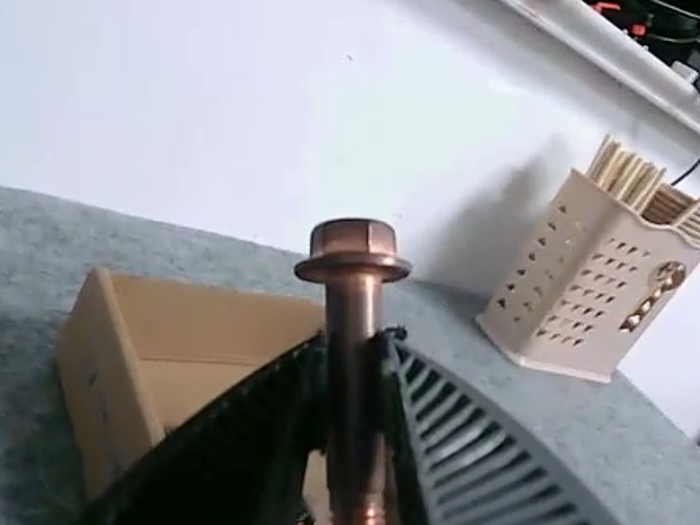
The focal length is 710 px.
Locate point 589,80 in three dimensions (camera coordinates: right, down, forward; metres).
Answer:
(0.229, -0.174, 0.663)

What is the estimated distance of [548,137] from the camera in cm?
68.0

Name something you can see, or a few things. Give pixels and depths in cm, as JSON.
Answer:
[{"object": "white wall", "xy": [113, 25], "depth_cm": 43.8}]

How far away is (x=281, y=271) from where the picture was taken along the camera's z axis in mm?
552

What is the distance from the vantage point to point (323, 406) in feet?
0.394

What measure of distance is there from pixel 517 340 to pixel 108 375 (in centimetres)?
41.6

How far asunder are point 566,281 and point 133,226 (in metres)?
0.358

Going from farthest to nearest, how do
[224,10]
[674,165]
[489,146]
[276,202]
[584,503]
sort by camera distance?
[674,165], [489,146], [276,202], [224,10], [584,503]

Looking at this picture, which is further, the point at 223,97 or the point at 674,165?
the point at 674,165

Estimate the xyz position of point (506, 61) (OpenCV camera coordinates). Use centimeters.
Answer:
(13.5, -17.3, 60.2)

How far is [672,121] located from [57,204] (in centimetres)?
63.0

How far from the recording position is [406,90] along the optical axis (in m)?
0.570

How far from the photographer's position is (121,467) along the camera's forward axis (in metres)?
0.264

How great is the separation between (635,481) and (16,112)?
0.500 metres

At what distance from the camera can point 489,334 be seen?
65.6 centimetres

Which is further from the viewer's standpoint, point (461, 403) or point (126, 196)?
point (126, 196)

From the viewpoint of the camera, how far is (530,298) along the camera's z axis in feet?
2.068

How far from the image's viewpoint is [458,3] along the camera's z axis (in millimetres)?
547
